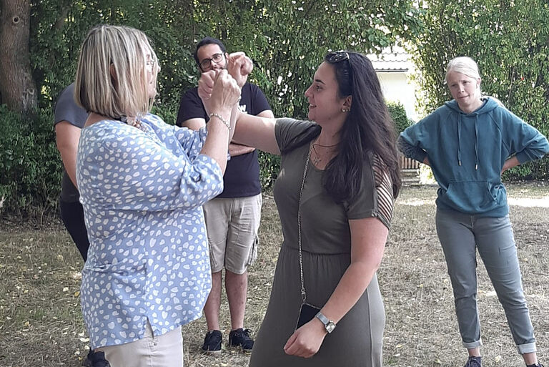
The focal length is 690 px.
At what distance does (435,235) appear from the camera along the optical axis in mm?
9039

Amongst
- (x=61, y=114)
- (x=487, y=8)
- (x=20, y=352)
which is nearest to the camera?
(x=61, y=114)

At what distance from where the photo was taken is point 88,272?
231cm

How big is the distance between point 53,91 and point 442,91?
8.32 meters

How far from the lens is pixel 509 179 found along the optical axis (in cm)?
1483

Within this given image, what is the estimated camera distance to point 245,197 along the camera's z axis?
4.83 metres

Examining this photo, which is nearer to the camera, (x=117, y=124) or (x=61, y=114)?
(x=117, y=124)

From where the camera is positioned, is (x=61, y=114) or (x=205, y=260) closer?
(x=205, y=260)

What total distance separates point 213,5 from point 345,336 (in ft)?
26.7

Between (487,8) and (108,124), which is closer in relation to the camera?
(108,124)

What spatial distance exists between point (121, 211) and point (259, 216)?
282 centimetres

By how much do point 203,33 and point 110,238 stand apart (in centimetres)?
797

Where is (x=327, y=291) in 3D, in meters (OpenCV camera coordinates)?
(0.19, 0.39, 2.50)

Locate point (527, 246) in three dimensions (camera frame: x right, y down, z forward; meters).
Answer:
(3.03, 0.75, 8.23)

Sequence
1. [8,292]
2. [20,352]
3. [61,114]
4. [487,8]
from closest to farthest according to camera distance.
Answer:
[61,114] → [20,352] → [8,292] → [487,8]

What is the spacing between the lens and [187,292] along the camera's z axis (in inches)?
91.1

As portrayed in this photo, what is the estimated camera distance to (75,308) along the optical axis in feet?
19.5

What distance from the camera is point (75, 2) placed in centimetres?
948

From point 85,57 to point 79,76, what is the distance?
0.22ft

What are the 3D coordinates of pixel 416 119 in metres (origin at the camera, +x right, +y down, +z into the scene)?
(3.39, -1.54, 16.44)

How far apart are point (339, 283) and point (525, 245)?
6.52 meters

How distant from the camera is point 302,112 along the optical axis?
12.0 m

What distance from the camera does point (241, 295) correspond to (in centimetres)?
488
